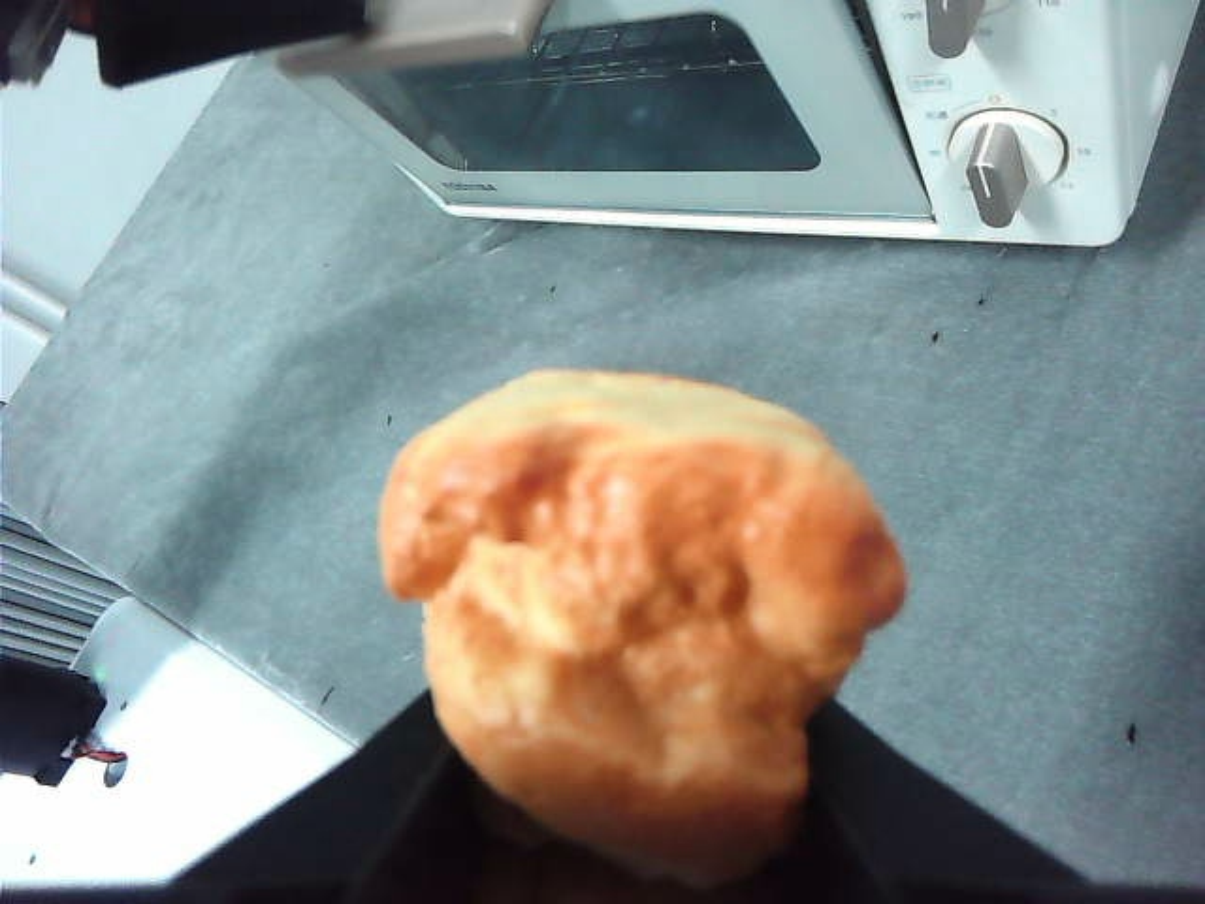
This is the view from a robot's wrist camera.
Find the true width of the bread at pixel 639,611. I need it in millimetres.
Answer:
47 mm
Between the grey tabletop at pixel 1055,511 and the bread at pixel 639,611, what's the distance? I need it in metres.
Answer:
0.274 m
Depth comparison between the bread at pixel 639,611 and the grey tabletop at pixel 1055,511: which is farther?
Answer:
The grey tabletop
